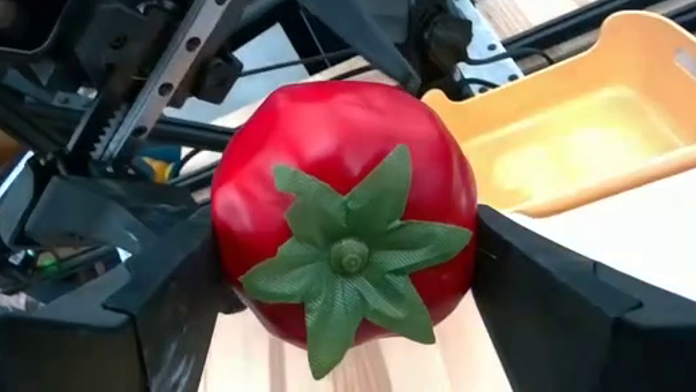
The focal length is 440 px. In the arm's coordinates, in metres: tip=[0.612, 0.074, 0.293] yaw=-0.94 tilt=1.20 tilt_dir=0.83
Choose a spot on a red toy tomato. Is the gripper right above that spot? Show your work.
Red toy tomato: at (341, 210)
Where the gripper would land: (345, 227)
Error right in the image ~ 0.008 m
Error up in the image ~ -0.013 m (measured in the arm's xy plane; from this camera angle, the point appears above the landing spot)
Image right, in the arm's axes = (cos(yaw), sin(yaw)) = (cos(-0.94), sin(-0.94)) = (0.590, -0.808)
Image up, in the arm's axes = (-sin(yaw), cos(yaw)) = (0.808, 0.590)
Move = error right * image right + error up * image up = 0.008 * (0.590, -0.808) + (-0.013) * (0.808, 0.590) = (-0.006, -0.014) m
New position = tip + move = (0.612, 0.074) + (-0.006, -0.014) = (0.606, 0.060) m
Length of the move = sqrt((-0.006)**2 + (-0.014)**2) = 0.015 m
Lined up (within 0.02 m)? 0.015 < 0.02, so yes
